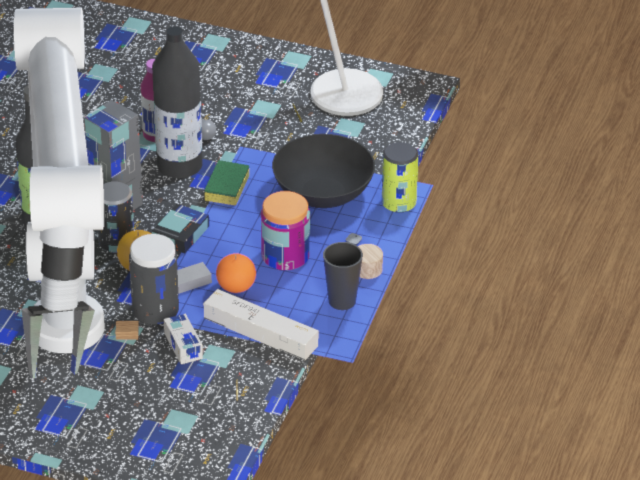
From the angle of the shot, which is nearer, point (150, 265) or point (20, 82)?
point (150, 265)

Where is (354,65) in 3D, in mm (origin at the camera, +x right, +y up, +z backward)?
(69, 351, -5090)

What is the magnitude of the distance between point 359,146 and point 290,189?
0.615 ft

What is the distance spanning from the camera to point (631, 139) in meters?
6.079

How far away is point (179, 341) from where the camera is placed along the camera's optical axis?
4405 mm

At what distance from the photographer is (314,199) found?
183.84 inches

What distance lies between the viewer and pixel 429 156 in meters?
6.025

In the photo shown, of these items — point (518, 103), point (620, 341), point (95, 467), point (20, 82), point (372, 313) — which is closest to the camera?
point (95, 467)

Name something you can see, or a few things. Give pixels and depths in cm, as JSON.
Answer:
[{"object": "can", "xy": [116, 215], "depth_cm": 457.7}, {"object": "ball", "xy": [208, 129], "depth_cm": 487.3}]

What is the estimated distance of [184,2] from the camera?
21.364 ft

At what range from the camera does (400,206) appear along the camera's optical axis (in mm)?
4718

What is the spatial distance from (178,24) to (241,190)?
57.2 centimetres

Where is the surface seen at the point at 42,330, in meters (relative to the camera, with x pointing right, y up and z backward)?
(-0.486, -0.158, -4.425)

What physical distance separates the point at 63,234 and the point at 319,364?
156.8 centimetres

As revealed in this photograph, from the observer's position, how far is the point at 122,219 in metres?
4.588

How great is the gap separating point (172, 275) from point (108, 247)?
0.790 ft

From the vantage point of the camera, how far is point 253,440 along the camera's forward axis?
168.01 inches

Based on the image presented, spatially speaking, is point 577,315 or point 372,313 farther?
point 577,315
